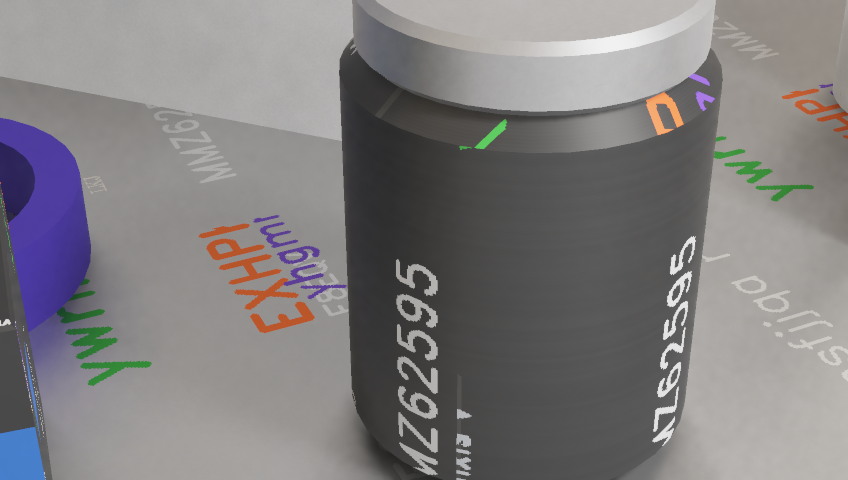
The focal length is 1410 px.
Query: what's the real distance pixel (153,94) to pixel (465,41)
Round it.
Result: 24 centimeters
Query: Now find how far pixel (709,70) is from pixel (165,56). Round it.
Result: 23 centimeters
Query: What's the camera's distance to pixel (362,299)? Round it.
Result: 30 centimeters
